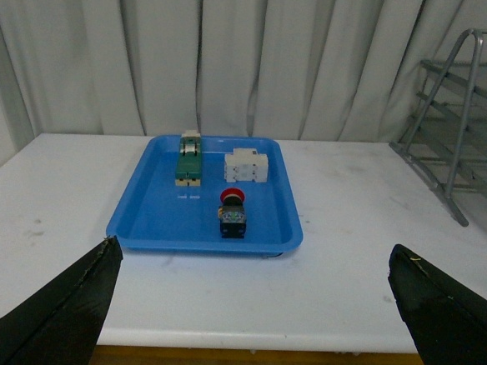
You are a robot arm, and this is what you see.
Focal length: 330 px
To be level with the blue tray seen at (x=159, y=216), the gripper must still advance 0.34 m.
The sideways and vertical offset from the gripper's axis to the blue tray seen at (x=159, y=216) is 0.10 m to the left and 0.25 m down.
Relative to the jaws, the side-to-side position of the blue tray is 0.10 m to the left.
